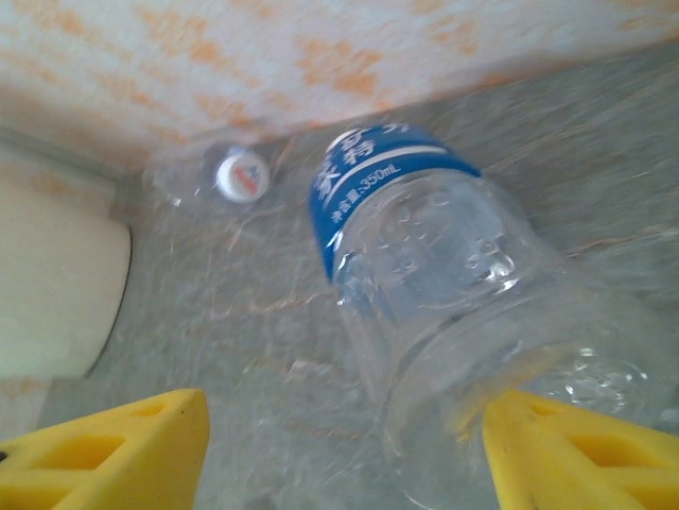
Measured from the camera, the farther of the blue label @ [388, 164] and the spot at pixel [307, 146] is the spot at pixel [307, 146].
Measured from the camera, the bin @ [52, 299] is 47.6 cm away.
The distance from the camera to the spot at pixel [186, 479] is 8.3 cm.
